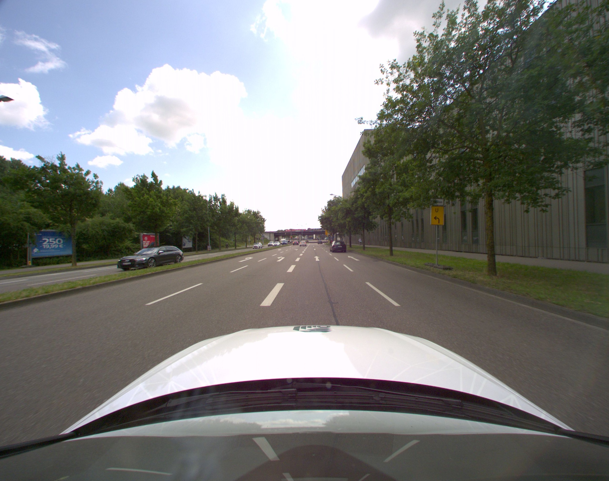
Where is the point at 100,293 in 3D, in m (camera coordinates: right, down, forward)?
(-6.26, 1.61, 6.84)

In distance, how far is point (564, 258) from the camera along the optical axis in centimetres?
1195

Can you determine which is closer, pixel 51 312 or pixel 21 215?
pixel 51 312

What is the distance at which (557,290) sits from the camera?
594cm

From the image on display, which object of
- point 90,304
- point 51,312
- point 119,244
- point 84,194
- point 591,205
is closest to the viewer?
point 51,312

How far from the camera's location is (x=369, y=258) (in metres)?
18.3

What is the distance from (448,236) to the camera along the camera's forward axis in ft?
72.2

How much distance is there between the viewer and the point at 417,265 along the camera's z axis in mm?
11153

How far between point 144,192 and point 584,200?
36.4 metres

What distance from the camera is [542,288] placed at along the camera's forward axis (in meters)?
6.01

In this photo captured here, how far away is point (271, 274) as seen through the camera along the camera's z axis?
10456 millimetres

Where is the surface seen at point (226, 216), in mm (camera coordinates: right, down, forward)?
(-17006, -4622, 47263)

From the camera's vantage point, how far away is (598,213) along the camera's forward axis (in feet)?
35.7

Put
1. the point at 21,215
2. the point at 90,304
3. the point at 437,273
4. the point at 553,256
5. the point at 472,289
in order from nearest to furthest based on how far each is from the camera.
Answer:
the point at 90,304 < the point at 472,289 < the point at 437,273 < the point at 553,256 < the point at 21,215

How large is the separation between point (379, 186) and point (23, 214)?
33.9 metres

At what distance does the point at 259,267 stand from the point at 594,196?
672 inches

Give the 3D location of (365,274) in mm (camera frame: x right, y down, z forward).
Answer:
(2530, 1551, 10131)

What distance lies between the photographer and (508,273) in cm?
884

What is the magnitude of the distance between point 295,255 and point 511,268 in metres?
16.9

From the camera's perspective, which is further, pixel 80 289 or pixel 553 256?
pixel 553 256

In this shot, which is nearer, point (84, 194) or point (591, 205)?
point (591, 205)

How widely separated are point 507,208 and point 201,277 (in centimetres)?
1909

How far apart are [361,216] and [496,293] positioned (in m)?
21.8
